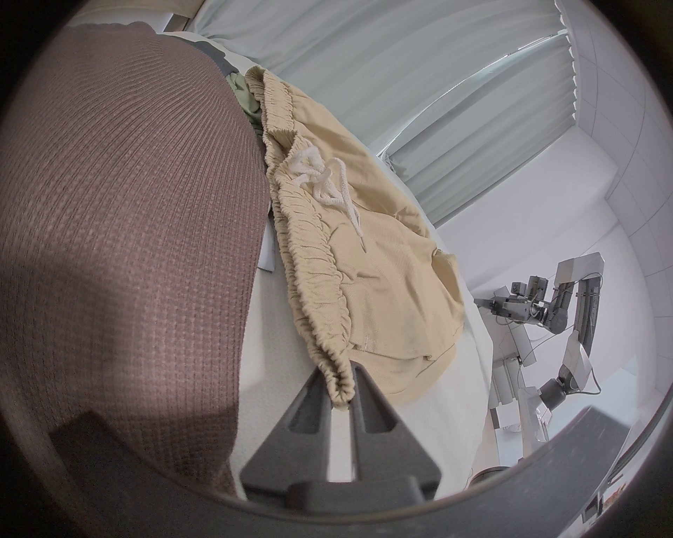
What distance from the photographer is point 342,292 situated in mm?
101

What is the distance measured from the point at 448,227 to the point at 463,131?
46.89 inches

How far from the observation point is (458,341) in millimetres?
293

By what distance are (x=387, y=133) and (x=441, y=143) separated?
493mm

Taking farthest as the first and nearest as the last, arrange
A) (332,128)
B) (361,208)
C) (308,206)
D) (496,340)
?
(496,340) > (361,208) > (332,128) > (308,206)

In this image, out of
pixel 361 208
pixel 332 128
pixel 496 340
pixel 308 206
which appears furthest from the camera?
pixel 496 340

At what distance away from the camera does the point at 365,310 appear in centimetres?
11.0

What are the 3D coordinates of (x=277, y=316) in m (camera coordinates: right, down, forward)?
(-0.030, 0.024, 0.089)

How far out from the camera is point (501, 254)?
1.688m

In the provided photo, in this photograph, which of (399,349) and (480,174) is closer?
(399,349)

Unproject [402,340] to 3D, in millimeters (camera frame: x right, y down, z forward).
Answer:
(53, 58, 135)

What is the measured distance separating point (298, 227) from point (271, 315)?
0.051m

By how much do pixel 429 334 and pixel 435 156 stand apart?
1.657 meters

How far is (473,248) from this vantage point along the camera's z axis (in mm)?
1858

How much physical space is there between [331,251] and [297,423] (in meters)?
0.091

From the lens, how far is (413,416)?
4.47 inches

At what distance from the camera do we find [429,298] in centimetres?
24.8

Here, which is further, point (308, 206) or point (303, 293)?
point (308, 206)

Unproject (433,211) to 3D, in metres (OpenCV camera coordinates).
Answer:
(1.100, -0.654, 1.848)

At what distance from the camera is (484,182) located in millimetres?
1528

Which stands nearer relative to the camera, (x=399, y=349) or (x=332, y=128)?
(x=399, y=349)

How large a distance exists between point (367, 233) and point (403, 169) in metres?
1.518

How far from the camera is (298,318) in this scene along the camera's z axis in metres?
0.084
